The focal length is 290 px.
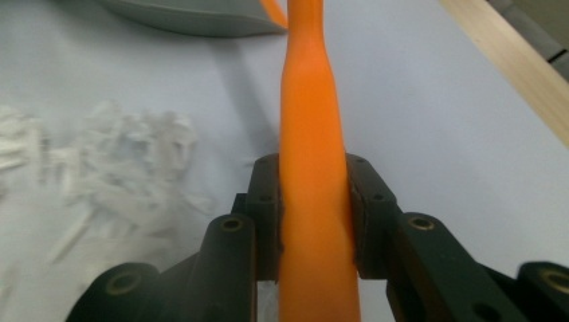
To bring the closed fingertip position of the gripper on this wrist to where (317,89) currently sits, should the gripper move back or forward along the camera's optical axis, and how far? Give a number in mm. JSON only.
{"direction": "back", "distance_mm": 24}

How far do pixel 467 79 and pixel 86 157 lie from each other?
0.267 meters

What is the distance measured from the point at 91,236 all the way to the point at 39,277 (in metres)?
0.024

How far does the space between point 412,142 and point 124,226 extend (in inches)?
6.89

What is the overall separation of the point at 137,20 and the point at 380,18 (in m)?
0.190

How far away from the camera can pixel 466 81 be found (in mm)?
227

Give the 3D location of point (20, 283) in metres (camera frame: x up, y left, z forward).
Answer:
(-0.052, 0.112, 0.123)

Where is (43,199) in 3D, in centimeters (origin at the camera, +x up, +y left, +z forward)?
(-1.9, 11.6, 14.0)

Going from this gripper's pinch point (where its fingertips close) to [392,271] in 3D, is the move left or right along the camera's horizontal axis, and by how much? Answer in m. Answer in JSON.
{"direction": "right", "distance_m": 0.018}

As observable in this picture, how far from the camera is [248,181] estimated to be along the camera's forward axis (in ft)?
0.526

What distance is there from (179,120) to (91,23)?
9.9cm

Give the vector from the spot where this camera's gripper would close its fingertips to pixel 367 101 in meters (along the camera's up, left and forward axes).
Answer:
(0.047, -0.049, 0.089)

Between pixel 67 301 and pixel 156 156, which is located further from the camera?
pixel 156 156

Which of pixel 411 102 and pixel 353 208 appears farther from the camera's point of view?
pixel 411 102

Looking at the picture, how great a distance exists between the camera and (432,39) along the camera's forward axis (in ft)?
0.804

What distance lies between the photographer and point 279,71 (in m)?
0.201

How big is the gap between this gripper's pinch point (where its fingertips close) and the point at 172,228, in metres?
0.075

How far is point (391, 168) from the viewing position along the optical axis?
17.9cm

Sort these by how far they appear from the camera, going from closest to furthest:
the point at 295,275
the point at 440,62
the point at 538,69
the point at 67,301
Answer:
the point at 295,275
the point at 67,301
the point at 440,62
the point at 538,69

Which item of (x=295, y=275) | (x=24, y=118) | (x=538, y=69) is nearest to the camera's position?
(x=295, y=275)

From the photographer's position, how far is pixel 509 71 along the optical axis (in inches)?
10.67

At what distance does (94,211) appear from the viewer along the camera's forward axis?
0.463ft

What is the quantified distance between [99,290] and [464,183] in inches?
7.74

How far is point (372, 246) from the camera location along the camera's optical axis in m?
0.076

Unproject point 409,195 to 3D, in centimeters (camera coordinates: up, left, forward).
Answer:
(-2.1, -7.5, 17.2)

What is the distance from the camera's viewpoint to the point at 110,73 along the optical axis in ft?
0.589
